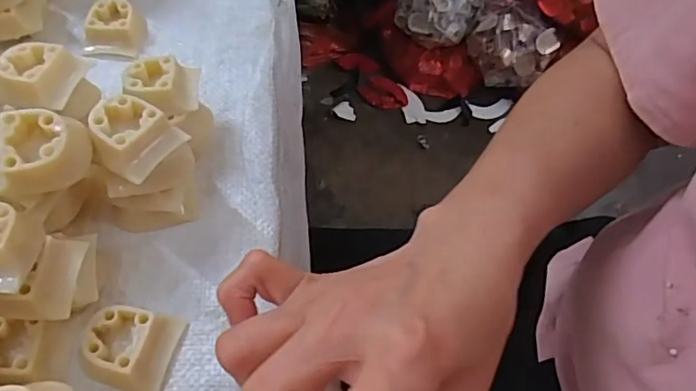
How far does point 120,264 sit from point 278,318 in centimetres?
13.3

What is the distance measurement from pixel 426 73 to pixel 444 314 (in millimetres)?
1148

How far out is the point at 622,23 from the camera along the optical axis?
0.950 feet

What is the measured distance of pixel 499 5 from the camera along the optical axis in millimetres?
1218

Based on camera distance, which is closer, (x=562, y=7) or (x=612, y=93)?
(x=612, y=93)

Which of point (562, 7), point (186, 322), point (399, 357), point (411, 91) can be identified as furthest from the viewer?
point (411, 91)

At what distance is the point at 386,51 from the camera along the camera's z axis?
1364mm

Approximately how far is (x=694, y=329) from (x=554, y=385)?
10.9cm

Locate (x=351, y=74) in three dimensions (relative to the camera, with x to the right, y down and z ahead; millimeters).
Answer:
(8, -300, 1345)

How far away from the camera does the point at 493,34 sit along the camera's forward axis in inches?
47.20

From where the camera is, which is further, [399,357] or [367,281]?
[367,281]

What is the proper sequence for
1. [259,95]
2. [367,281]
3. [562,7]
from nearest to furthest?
[367,281], [259,95], [562,7]

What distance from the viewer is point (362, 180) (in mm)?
1188

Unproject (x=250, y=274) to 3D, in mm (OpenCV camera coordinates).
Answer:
(-39, 31, 213)

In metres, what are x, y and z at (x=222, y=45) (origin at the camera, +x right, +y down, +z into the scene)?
(-0.088, -0.105, 0.377)

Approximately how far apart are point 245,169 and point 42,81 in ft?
0.383

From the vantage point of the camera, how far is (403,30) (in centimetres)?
123.4

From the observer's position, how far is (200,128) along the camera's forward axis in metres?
0.312

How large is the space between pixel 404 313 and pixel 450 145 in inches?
42.77

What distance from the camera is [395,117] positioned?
1.279 meters

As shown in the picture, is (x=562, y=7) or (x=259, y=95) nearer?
(x=259, y=95)

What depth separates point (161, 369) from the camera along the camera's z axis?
25.9cm

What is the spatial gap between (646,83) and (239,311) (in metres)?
0.223
